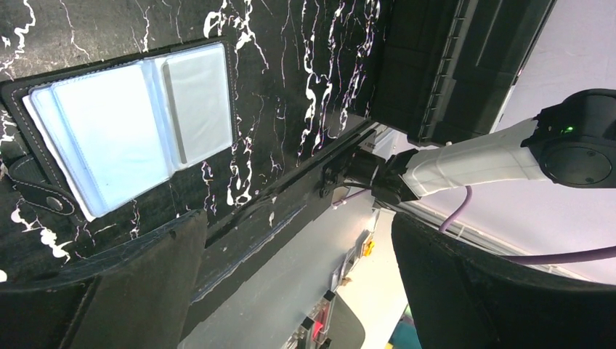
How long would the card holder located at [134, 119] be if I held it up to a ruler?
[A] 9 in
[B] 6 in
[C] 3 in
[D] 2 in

B

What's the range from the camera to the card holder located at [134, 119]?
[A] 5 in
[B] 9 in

B

